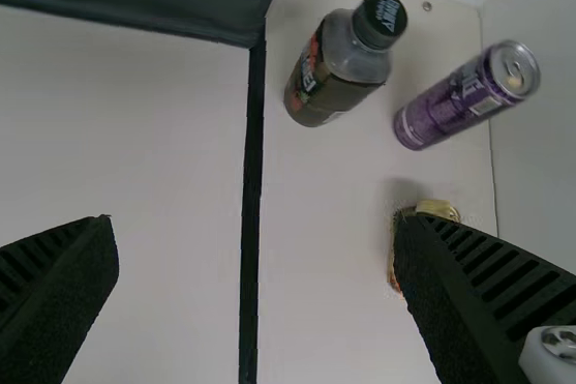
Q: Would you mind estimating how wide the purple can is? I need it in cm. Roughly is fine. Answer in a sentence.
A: To fit around the purple can, the fingers should spread 5 cm.
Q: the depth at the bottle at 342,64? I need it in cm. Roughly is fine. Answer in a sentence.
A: The camera sees the bottle at 342,64 at a depth of 34 cm.
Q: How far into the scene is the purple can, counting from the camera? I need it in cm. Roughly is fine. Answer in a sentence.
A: The depth of the purple can is 35 cm.
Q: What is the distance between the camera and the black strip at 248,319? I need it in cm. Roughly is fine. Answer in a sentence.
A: The black strip at 248,319 appears at a camera distance of 40 cm.
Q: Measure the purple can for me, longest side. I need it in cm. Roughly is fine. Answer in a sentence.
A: Based on the photo, the length of the purple can is estimated at 16 cm.
